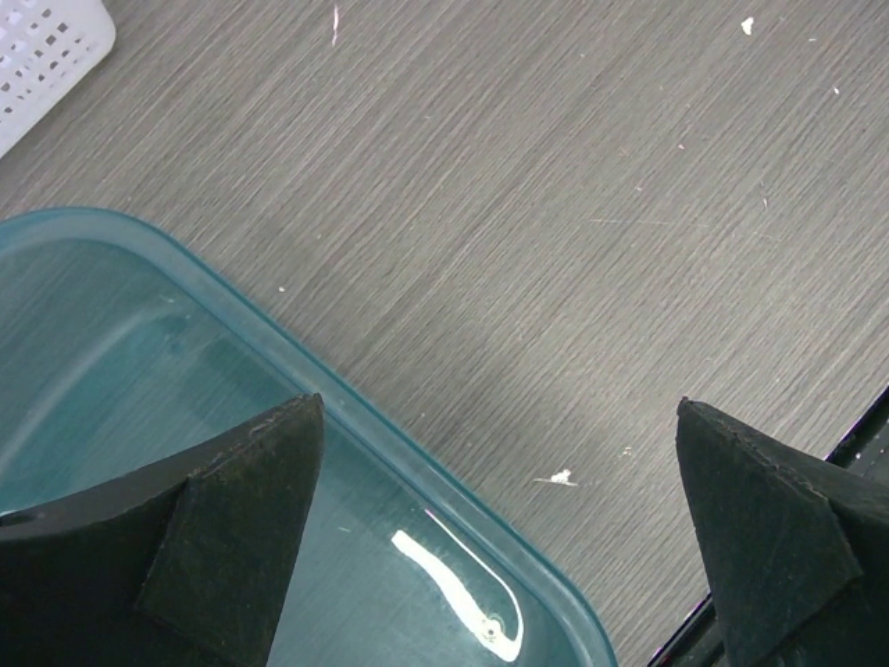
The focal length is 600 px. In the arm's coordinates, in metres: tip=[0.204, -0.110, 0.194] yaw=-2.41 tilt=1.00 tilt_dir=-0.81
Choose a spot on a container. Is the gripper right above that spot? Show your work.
Container: at (102, 355)
Spot straight below the gripper: (517, 411)
Offset right in the picture: about -0.235 m
Offset up in the picture: about 0.031 m
Picture right, in the arm's axes = (cos(yaw), sin(yaw)) = (cos(-2.41), sin(-2.41)) = (-0.744, -0.668)
Picture up, in the arm's axes = (-sin(yaw), cos(yaw)) = (0.668, -0.744)
Move = offset right * picture right + offset up * picture up = -0.235 * (-0.744, -0.668) + 0.031 * (0.668, -0.744) = (0.196, 0.134) m
Target = tip + move = (0.204, -0.110) + (0.196, 0.134) = (0.400, 0.024) m
Distance to move = sqrt(0.196^2 + 0.134^2) = 0.237 m
Lined up (within 0.02 m)? 0.237 >= 0.02, so no
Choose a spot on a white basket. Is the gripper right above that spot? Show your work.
White basket: at (11, 52)
Spot straight below the gripper: (517, 411)
Offset right in the picture: about -0.252 m
Offset up in the picture: about 0.177 m
Picture right, in the arm's axes = (cos(yaw), sin(yaw)) = (cos(-2.41), sin(-2.41)) = (-0.744, -0.668)
Picture up, in the arm's axes = (-sin(yaw), cos(yaw)) = (0.668, -0.744)
Move = offset right * picture right + offset up * picture up = -0.252 * (-0.744, -0.668) + 0.177 * (0.668, -0.744) = (0.306, 0.037) m
Target = tip + move = (0.204, -0.110) + (0.306, 0.037) = (0.510, -0.073) m
Distance to move = sqrt(0.306^2 + 0.037^2) = 0.308 m
Lined up (within 0.02 m)? 0.308 >= 0.02, so no
